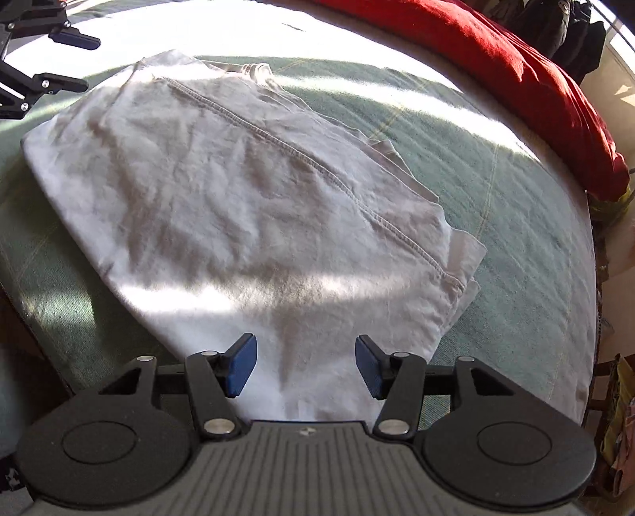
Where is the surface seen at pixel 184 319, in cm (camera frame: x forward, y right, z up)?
(19.7, -8.7, -3.3)

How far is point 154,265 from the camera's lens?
0.666ft

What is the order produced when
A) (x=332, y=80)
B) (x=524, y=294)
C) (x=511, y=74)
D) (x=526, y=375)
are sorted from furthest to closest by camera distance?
1. (x=511, y=74)
2. (x=332, y=80)
3. (x=524, y=294)
4. (x=526, y=375)

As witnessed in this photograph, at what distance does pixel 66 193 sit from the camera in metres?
0.206

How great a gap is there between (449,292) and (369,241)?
8.3 centimetres

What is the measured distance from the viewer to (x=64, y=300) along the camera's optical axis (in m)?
0.182

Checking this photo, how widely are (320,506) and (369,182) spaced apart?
0.257 meters

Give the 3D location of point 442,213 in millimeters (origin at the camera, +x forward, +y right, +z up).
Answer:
(256, 129, 57)

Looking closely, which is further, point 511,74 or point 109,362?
point 511,74

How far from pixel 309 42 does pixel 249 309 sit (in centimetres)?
44.3

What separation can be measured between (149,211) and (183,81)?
7.28 inches

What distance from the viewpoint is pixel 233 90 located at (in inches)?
11.03

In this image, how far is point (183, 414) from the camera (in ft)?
0.527

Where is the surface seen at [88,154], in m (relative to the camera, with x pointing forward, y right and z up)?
(0.225, -0.225, 0.122)

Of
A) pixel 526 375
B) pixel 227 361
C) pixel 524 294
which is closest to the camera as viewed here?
pixel 227 361

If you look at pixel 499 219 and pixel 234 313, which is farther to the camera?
pixel 499 219

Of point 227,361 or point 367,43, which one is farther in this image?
point 367,43

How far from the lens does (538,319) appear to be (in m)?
0.267

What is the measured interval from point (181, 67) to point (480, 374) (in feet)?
1.365

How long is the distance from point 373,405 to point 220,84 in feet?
1.168

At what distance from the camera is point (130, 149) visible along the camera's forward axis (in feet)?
0.772

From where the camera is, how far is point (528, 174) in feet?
1.227

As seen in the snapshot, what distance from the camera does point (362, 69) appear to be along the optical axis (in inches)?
14.30
